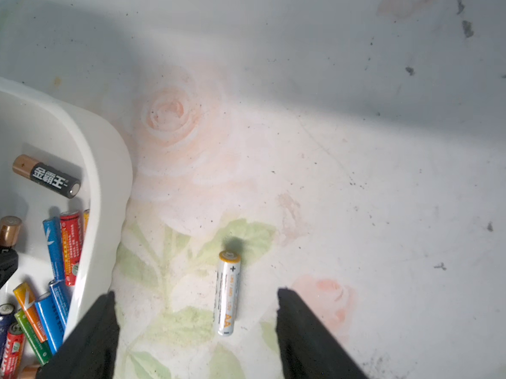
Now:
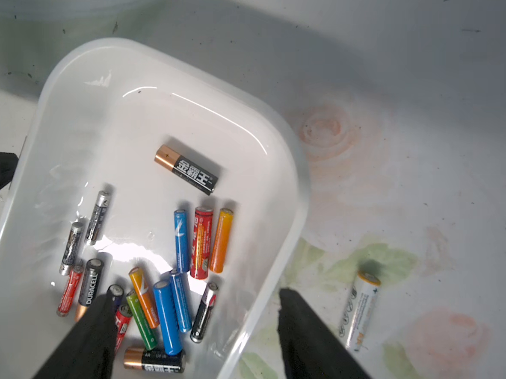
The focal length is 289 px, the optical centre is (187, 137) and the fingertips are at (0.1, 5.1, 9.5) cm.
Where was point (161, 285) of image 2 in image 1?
[42, 297]
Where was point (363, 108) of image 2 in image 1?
[200, 85]
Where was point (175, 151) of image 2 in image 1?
[34, 158]
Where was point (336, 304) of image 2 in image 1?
[210, 289]
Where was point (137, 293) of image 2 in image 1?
[22, 309]
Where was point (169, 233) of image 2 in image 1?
[43, 244]
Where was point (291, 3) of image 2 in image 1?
out of view
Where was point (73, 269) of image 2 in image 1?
out of view
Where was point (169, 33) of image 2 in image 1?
[17, 43]
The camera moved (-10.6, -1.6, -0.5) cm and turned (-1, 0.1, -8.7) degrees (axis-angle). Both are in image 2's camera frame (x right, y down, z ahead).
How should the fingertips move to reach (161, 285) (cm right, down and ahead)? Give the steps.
Same point in image 1: (42, 297)
Lens distortion: small
With the camera's turn undone = (42, 297) rotated by (1, -0.1, 8.7) degrees = (21, 267)
Shift in x = 21 − 161 = -140 px
Pixels from centre = 21 − 187 = -166 px
Depth = (focal length × move right − pixels from centre × move ahead) ÷ shift = (289 × (-10.6) − (-166) × (-0.5)) ÷ (-140) = (-3063.4 − 83) ÷ (-140) = -3146.4 ÷ (-140) = 22.5 cm
Right of the camera ≈ -2.1 cm
Down from the camera ≈ 10.8 cm
Offset = (right, down, depth) − fingertips = (-2.1, 10.8, 22.5) − (0.1, 5.1, 9.5) = (-2.2, 5.7, 13.0) cm
Would closing now pinch that exact spot? no
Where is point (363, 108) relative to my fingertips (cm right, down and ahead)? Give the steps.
Same point in image 1: (200, 85)
Lens distortion: small
With the camera's turn undone = (200, 85) rotated by (1, -0.1, 8.7) degrees = (208, 82)
Shift in x = 208 − 363 = -155 px
Pixels from centre = 208 − 187 = 21 px
Depth = (focal length × move right − pixels from centre × move ahead) ÷ shift = (289 × (-10.6) − 21 × (-0.5)) ÷ (-155) = (-3063.4 − (-10.5)) ÷ (-155) = -3052.9 ÷ (-155) = 19.7 cm
Right of the camera ≈ 12.0 cm
Down from the camera ≈ -1.8 cm
Offset = (right, down, depth) − fingertips = (12.0, -1.8, 19.7) − (0.1, 5.1, 9.5) = (11.9, -6.9, 10.2) cm
Would closing now pinch that exact spot? no
